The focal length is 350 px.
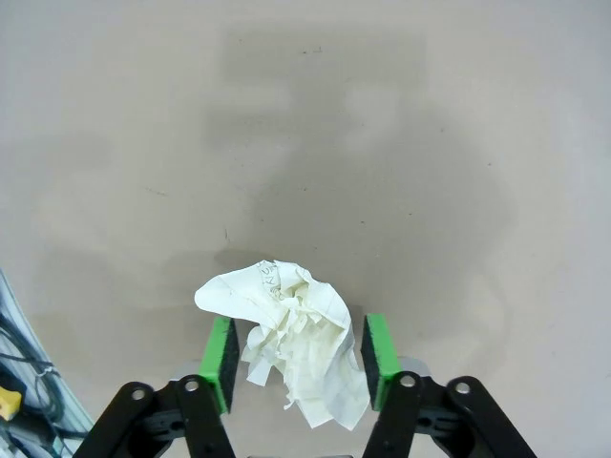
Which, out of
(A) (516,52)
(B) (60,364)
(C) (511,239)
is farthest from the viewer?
(B) (60,364)

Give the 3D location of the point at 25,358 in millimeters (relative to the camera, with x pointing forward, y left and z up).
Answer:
(365, 410, -179)

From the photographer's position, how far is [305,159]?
0.132 metres

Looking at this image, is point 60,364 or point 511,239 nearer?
point 511,239

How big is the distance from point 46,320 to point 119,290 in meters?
0.071

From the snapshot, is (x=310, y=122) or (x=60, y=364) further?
(x=60, y=364)

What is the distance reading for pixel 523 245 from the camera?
0.140 m

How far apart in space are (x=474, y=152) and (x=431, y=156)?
1.9 cm

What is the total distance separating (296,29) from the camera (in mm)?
115

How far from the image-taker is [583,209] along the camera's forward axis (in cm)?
13.3

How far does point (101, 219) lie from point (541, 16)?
0.221 metres

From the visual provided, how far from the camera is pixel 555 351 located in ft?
0.530

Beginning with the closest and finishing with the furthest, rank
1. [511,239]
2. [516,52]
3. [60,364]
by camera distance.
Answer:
[516,52] → [511,239] → [60,364]

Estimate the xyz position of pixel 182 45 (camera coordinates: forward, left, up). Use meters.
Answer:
(0.117, 0.049, 0.075)

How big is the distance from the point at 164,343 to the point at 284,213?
0.096 m

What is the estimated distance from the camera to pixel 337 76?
120 millimetres

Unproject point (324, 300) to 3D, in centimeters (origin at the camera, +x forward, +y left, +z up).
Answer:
(13.0, -0.7, -2.4)

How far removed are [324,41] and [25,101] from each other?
14.8cm

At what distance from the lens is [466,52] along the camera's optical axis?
0.114 meters

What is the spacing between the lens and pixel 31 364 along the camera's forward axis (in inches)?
14.47

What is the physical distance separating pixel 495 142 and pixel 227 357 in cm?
13.5

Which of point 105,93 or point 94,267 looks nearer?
point 105,93

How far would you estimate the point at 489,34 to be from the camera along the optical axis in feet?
0.362
